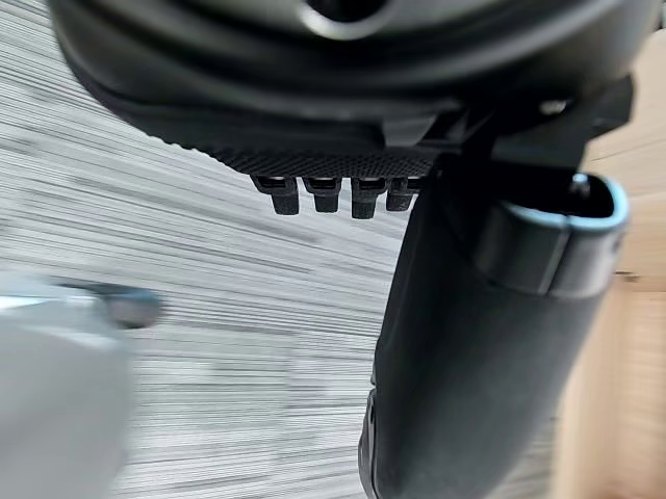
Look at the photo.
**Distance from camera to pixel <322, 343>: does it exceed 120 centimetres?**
No.

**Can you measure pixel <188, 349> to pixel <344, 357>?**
It comes to 28.9 centimetres.

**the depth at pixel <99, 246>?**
Looks like 45.0 centimetres.

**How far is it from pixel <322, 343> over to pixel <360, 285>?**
Close to 14.3 centimetres.

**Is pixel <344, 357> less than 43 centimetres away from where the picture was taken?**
No.

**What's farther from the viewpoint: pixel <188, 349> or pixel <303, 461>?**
Pixel <303, 461> is further.

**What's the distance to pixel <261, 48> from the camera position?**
Depth: 4.1 centimetres.

